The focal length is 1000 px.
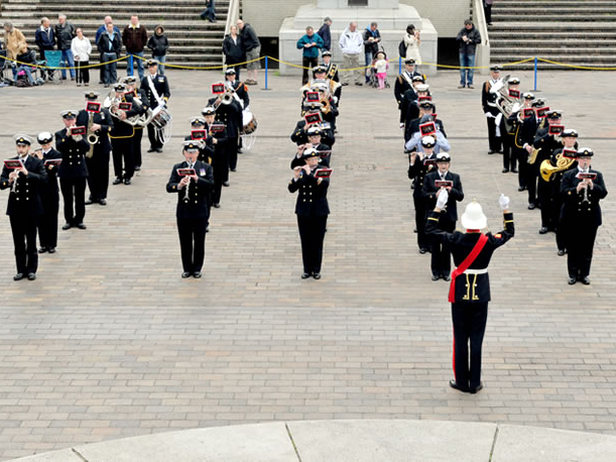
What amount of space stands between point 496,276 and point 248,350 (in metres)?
3.77

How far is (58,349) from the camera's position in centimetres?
1003

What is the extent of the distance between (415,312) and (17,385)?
435cm

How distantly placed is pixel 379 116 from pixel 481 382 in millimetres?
14644

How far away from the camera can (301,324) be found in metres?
10.7

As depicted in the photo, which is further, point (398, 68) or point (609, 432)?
point (398, 68)

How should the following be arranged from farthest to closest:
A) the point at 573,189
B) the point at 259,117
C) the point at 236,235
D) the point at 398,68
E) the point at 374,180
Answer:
1. the point at 398,68
2. the point at 259,117
3. the point at 374,180
4. the point at 236,235
5. the point at 573,189

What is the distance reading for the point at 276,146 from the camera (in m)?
20.1

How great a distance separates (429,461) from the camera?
301 inches

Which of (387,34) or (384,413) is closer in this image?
(384,413)

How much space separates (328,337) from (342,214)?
16.8 feet

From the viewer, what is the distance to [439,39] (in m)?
33.4

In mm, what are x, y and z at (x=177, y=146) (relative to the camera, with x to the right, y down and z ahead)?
(-2593, -1678, 19986)

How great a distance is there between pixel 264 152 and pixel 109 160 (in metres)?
3.43

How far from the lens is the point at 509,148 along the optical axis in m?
17.9

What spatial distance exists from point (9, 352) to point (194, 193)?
3213 millimetres

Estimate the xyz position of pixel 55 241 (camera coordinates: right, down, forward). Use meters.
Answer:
(-3.35, 0.14, 13.31)

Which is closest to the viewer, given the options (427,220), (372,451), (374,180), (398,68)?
(372,451)

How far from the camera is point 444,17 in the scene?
108 feet

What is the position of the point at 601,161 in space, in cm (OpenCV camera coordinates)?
(535, -126, 1833)

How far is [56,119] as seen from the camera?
22.2 m

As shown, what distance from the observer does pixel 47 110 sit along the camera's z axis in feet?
77.1
